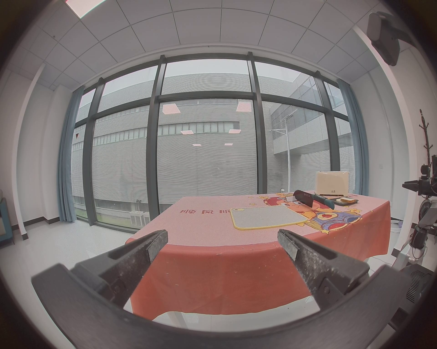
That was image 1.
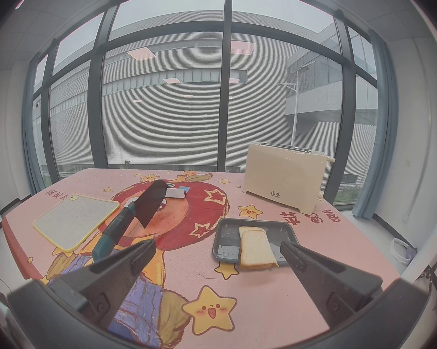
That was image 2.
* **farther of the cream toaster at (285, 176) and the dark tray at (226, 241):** The cream toaster.
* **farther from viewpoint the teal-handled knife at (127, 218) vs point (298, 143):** Point (298, 143).
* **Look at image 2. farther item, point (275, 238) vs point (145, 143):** Point (145, 143).
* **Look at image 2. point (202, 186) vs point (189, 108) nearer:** Point (202, 186).
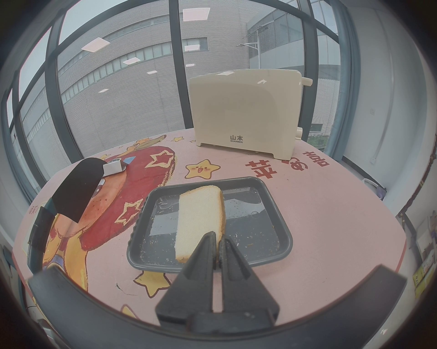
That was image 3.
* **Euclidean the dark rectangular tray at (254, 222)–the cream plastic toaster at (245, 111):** 7 in.
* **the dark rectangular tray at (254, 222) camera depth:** 5 in.
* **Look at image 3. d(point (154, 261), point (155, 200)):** 3 in.
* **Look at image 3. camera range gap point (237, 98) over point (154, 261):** 4 in.
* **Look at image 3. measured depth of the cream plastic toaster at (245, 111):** 8 in.
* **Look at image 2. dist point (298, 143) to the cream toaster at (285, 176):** 49 in.
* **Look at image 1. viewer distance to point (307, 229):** 11 in.
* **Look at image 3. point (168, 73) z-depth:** 32 in.
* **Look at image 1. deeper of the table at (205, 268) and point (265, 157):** Point (265, 157).
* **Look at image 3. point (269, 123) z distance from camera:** 8 in.
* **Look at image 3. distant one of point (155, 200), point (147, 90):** Point (147, 90).
